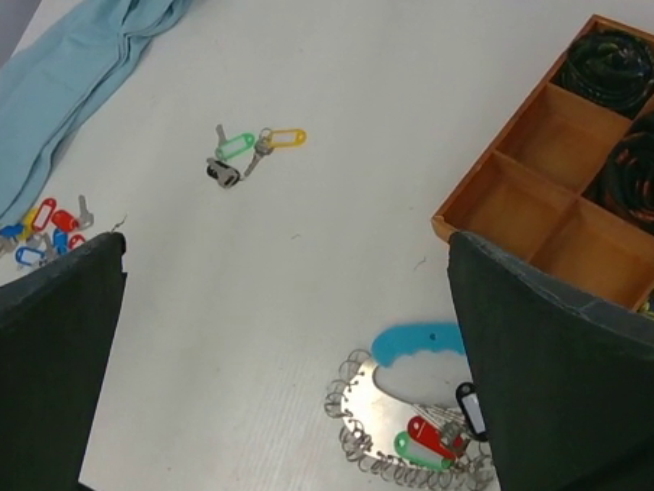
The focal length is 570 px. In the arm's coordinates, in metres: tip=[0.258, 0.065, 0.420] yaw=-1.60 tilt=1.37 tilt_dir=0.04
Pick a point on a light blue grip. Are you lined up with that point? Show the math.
Light blue grip: pixel (398, 342)
Where the gripper would land if lowered straight down: (454, 396)
Error right in the image ≈ -0.044 m
Error up in the image ≈ 0.050 m
Image right, in the arm's axes = (cos(yaw), sin(yaw)) = (cos(-1.60), sin(-1.60)) = (-0.029, -1.000)
Image up, in the arm's axes = (-sin(yaw), cos(yaw)) = (1.000, -0.029)
Move = error right × image right + error up × image up = -0.044 × (-0.029, -1.000) + 0.050 × (1.000, -0.029) = (0.051, 0.043) m
Goal = tip + move = (0.258, 0.065) + (0.051, 0.043) = (0.309, 0.108) m
Distance to move = √(0.051² + 0.043²) = 0.067 m
Lined up (within 0.02 m)? 0.067 ≥ 0.02, so no
